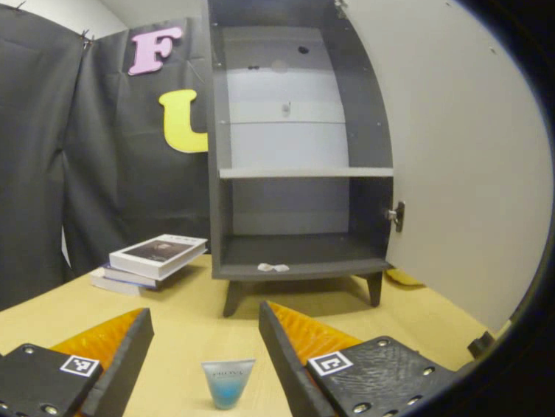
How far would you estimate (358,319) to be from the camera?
0.471 m

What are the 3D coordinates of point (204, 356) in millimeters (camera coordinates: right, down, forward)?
(-106, 313, 344)

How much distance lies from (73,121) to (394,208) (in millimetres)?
1270

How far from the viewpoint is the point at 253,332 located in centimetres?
43.7

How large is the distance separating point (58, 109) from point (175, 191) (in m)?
0.742

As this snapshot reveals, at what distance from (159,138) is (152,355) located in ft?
2.781

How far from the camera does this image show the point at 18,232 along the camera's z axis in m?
0.504

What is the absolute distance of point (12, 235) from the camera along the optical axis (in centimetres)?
48.3

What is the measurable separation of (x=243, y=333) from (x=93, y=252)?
77.2 centimetres

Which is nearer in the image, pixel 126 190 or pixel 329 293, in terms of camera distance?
pixel 329 293

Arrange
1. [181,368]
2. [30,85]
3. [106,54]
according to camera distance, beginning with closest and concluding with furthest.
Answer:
1. [181,368]
2. [30,85]
3. [106,54]

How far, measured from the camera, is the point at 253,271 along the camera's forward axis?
1.441 ft

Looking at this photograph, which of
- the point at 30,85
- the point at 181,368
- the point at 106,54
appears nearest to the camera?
the point at 181,368

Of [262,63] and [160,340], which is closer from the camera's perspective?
[160,340]

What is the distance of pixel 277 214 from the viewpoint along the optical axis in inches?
28.60

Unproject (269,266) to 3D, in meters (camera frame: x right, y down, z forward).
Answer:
(-0.011, 0.131, 0.460)

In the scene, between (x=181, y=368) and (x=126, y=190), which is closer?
(x=181, y=368)

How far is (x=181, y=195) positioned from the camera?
0.854 m

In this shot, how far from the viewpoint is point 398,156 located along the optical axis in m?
0.423

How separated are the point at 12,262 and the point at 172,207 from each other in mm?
785

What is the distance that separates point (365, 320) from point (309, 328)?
0.444 m

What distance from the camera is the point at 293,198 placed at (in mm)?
726

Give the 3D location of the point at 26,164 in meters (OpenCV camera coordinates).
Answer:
(-0.951, -0.189, 0.508)
